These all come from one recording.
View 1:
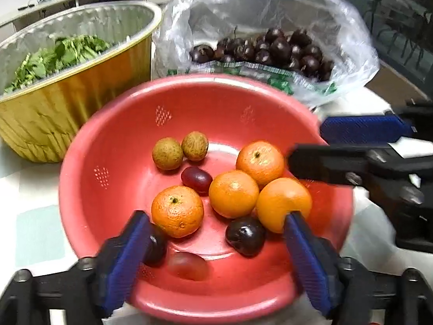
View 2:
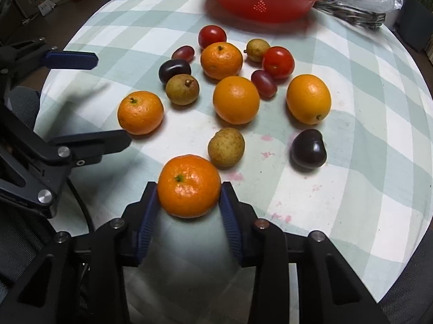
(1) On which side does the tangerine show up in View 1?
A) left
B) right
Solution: B
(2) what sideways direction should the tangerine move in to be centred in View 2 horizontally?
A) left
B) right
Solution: B
